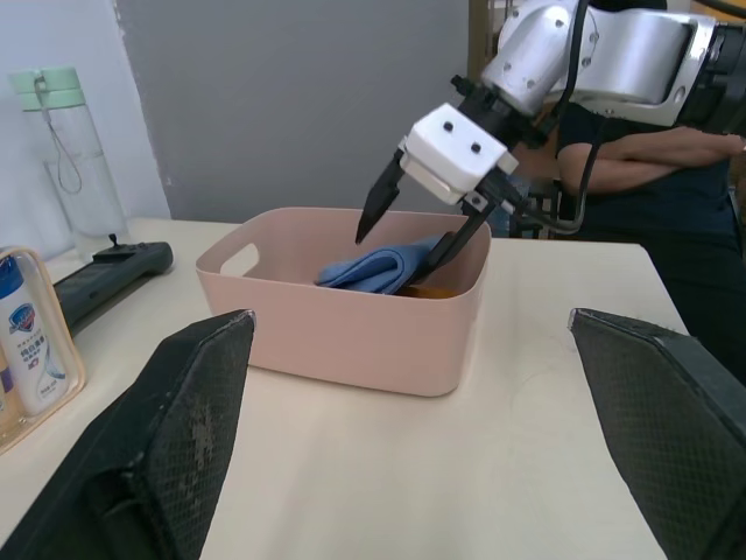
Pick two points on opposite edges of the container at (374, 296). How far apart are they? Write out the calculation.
Real size ≈ 21.7 cm
Edges: (197, 271), (477, 311)
Size in pixels = √((477 - 197)² + (311 - 271)²) = 283 px
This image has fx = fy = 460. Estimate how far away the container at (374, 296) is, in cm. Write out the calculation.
Distance = focal length · real size / size in pixels = 460 · 21.7 / 283 = 35.3 cm
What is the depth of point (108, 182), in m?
0.613
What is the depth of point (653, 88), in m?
0.272
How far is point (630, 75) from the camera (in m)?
0.271
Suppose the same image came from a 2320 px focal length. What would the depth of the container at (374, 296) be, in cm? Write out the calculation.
Distance = focal length · real size / size in pixels = 2320 · 21.7 / 283 = 177.9 cm
